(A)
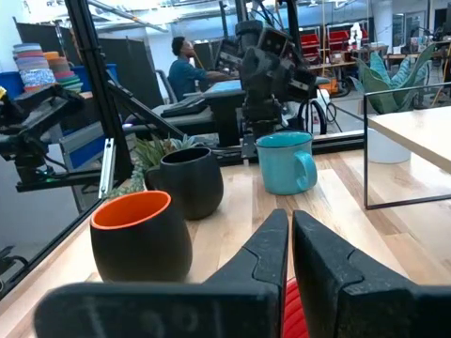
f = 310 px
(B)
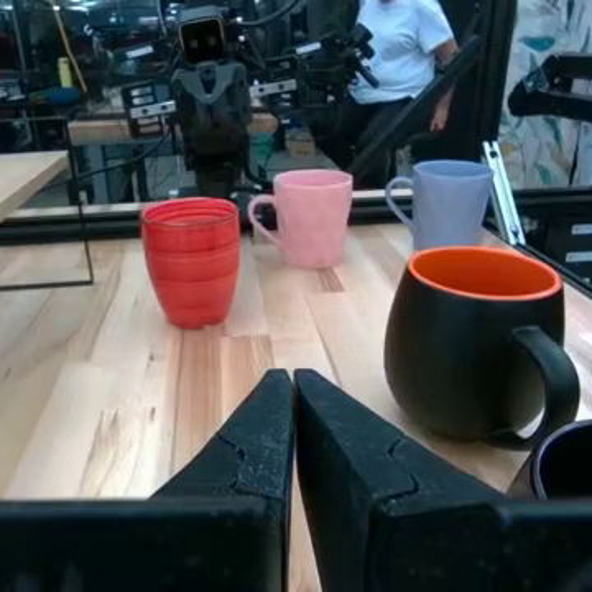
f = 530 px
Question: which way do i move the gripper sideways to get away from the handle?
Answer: Left

